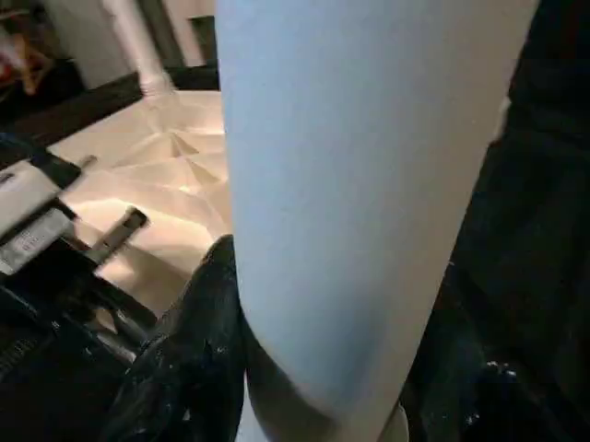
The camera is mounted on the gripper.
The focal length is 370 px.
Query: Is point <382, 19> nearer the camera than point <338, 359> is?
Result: Yes.
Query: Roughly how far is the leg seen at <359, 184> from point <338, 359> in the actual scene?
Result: Roughly 35 mm.
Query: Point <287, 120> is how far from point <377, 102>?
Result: Roughly 11 mm.
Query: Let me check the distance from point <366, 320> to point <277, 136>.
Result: Roughly 34 mm.
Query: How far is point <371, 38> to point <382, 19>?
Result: Roughly 2 mm.
